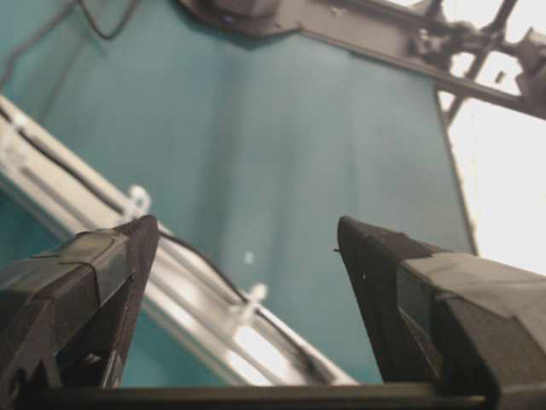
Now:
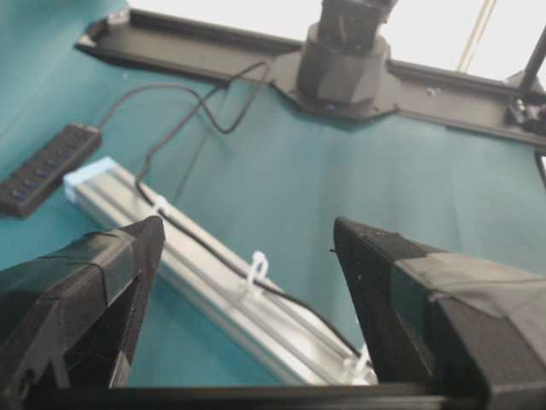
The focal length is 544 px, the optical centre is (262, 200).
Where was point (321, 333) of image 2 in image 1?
[207, 278]
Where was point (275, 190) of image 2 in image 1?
[161, 111]
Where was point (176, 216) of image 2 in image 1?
[40, 138]
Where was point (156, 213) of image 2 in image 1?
[15, 132]
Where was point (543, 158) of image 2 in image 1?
[440, 93]
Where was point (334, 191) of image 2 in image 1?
[228, 116]
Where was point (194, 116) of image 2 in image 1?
[69, 16]
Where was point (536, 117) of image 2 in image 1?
[437, 49]
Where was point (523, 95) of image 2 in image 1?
[426, 24]
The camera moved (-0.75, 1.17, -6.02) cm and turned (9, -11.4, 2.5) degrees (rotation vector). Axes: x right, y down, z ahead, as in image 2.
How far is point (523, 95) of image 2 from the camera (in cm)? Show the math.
Same point in image 1: (426, 24)
Lens distortion: small
With the camera's turn undone = (426, 24) rotated by (-9, 11.4, -2.5) degrees = (537, 95)
Disparity in x = 537 - 523 = 14 px
Pixels from centre = 537 - 262 = 275 px
Depth = (focal length · move right - pixels from centre · move ahead) / disparity = (544 · (-0.75) - 275 · (-6.02)) / 14 = (-408 - (-1655.5)) / 14 = 1247.5 / 14 = 89.1 cm
